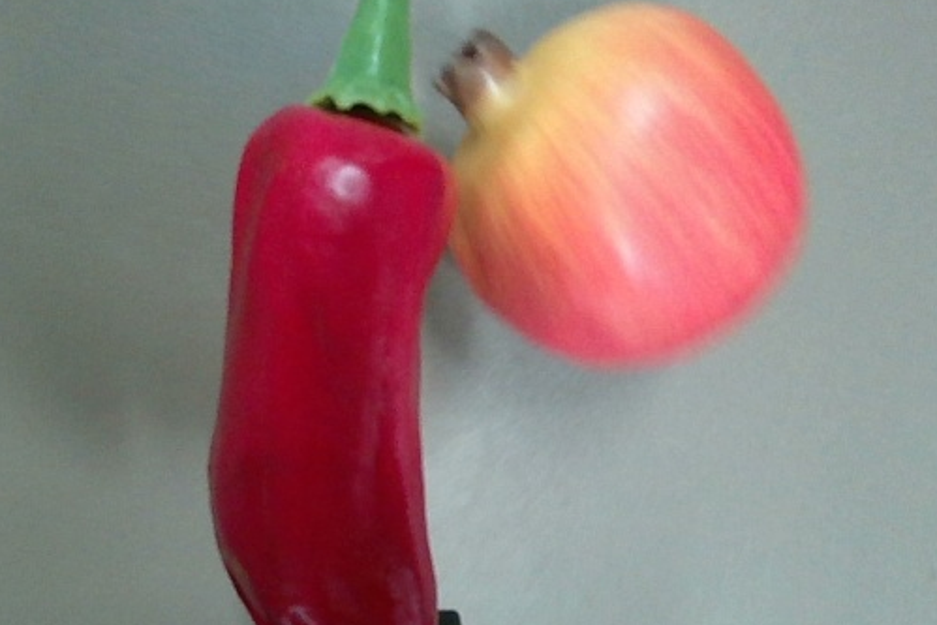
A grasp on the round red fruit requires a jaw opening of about 0.068 m.
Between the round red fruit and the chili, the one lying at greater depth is the round red fruit.
